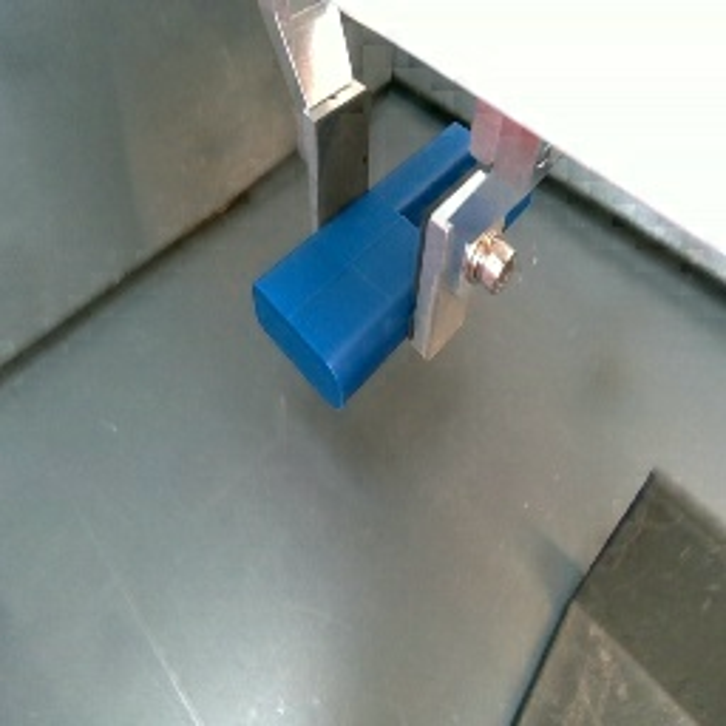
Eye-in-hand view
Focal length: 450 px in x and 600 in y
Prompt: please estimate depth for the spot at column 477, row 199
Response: 109 mm.

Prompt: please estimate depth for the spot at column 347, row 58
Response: 136 mm.

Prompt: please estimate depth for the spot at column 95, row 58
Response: 195 mm.

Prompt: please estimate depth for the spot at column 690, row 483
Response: 172 mm.

